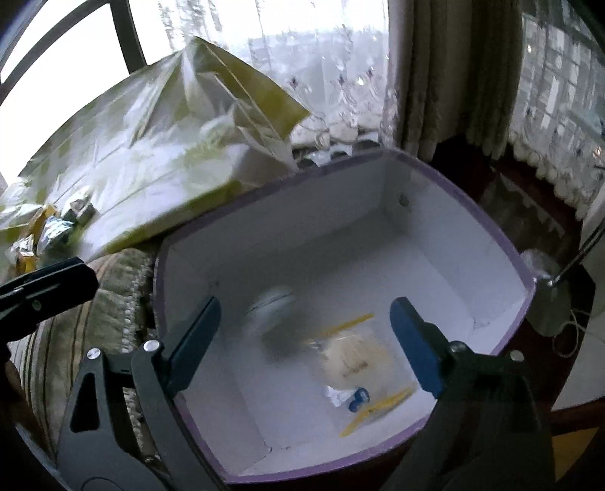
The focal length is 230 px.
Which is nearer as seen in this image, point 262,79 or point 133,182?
point 133,182

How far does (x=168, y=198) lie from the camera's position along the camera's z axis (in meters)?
0.21

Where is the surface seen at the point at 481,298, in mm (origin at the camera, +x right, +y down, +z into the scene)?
(205, 73, 208)

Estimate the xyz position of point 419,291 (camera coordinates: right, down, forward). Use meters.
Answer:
(0.143, 0.069, 0.264)

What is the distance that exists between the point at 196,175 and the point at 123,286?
0.457ft

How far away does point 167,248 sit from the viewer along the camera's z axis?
0.21m

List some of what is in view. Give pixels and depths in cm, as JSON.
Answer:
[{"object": "blurred pale round snack", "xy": [272, 306], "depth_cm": 27.1}]

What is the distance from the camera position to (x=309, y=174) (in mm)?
255

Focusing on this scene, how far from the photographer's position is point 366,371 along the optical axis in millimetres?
190

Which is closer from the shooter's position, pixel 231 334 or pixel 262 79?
pixel 231 334

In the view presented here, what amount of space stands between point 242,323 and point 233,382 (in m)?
0.07

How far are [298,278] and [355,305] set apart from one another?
0.08m

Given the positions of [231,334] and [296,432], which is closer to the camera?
[296,432]

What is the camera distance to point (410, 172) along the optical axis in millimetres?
260

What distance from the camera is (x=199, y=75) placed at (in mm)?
258

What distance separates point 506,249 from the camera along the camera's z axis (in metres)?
0.17

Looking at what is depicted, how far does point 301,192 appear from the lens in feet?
0.87

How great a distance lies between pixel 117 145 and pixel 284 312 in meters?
0.50
